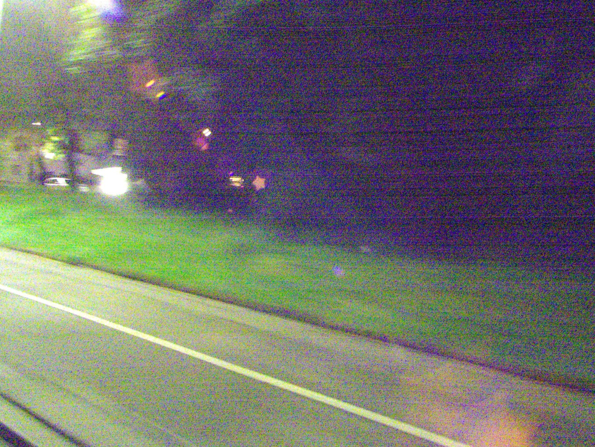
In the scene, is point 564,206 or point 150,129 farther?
point 564,206

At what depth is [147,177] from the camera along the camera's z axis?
1452cm

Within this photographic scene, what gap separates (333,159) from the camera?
1275 centimetres

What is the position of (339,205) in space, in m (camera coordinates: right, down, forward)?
(1.55, -0.64, 13.75)

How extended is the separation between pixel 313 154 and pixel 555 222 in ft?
35.4

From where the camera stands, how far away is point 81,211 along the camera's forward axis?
11.7m

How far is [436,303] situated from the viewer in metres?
5.39

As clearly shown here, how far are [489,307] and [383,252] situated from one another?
2743 mm

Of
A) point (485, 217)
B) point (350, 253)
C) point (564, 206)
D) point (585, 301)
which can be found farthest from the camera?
point (564, 206)

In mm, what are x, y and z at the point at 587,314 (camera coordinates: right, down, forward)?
(3806, 1149, 4960)

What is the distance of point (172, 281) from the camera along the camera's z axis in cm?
624

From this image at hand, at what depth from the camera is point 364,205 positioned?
14.9 metres

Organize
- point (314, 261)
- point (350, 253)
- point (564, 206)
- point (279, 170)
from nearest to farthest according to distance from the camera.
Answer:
point (314, 261), point (350, 253), point (279, 170), point (564, 206)

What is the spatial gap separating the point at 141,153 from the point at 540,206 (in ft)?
47.4

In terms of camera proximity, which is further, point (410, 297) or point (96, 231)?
point (96, 231)

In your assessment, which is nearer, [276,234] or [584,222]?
[276,234]

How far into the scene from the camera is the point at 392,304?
5.41m

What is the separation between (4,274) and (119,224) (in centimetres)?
364

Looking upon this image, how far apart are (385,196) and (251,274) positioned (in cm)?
847

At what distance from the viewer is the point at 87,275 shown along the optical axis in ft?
21.9

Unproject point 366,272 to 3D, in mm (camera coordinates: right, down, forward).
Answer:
(1192, 815, 6368)

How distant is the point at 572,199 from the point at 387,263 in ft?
40.6

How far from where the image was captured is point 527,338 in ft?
14.8
